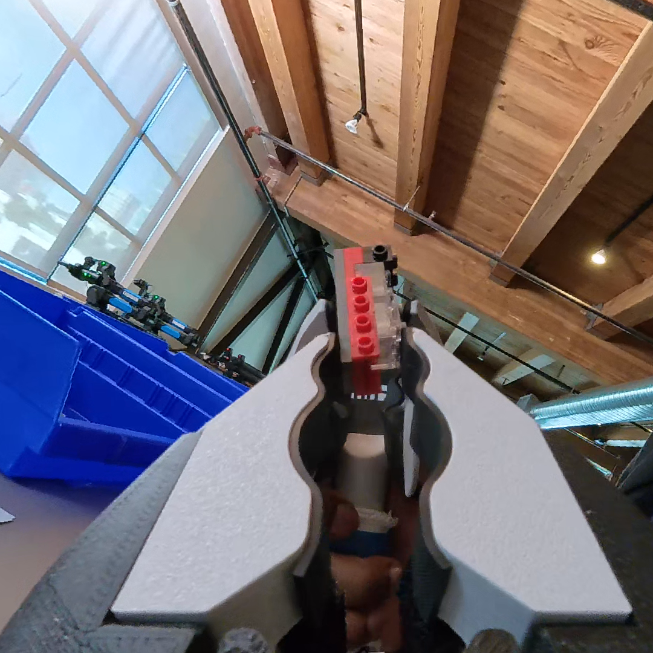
Q1. Which is the more faraway one, the spot at pixel (80,234) or the spot at pixel (580,566)?
(a) the spot at pixel (580,566)
(b) the spot at pixel (80,234)
A1. b

Q2. distance camera the spot at pixel (220,400)
(a) 52.5 centimetres
(b) 25.4 centimetres
A2. a

Q3. which one is more distant the spot at pixel (5,146) or the spot at pixel (621,552)
(a) the spot at pixel (5,146)
(b) the spot at pixel (621,552)
A3. a

